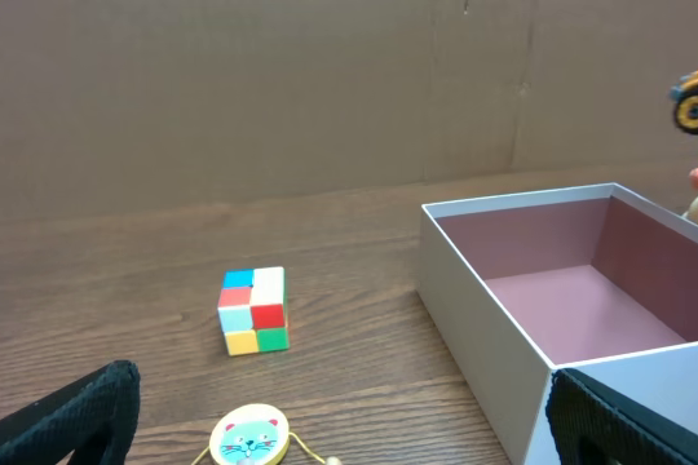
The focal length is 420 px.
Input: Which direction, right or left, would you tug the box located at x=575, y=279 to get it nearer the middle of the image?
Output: left
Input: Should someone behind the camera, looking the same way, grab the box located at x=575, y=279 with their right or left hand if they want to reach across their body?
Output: left
